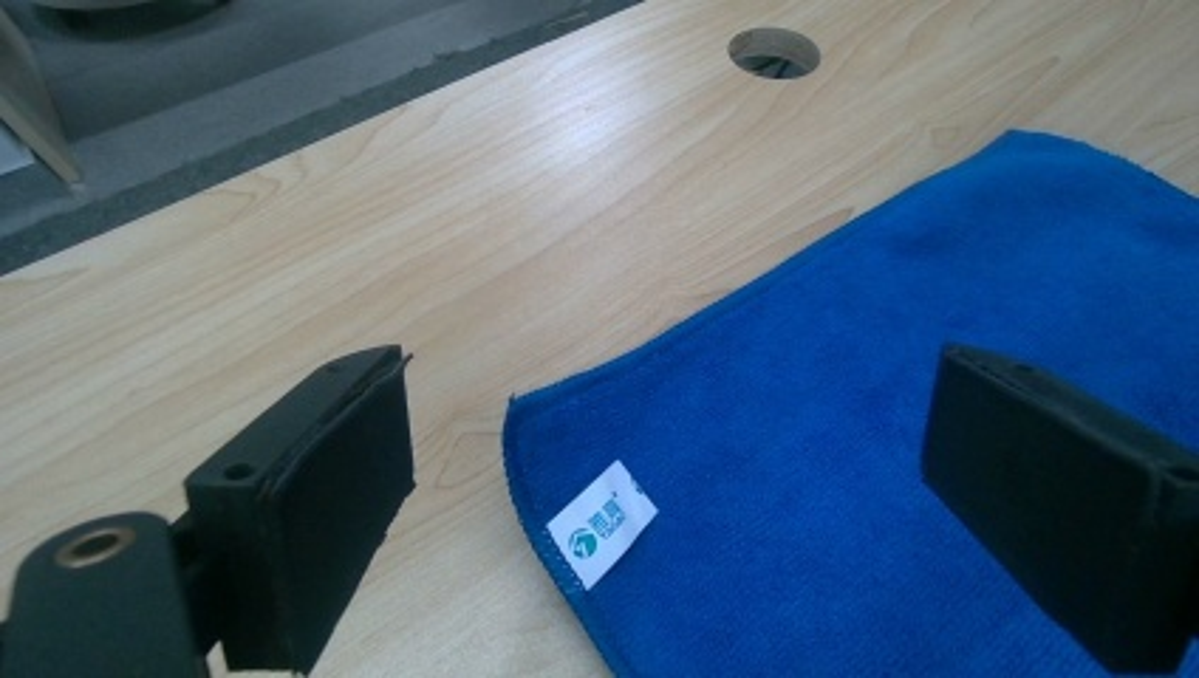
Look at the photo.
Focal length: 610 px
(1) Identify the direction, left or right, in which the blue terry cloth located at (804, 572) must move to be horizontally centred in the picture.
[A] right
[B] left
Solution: [B] left
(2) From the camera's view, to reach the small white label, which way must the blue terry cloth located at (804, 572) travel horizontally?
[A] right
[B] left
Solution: [B] left
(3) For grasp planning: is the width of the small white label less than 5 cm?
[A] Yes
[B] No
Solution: [A] Yes
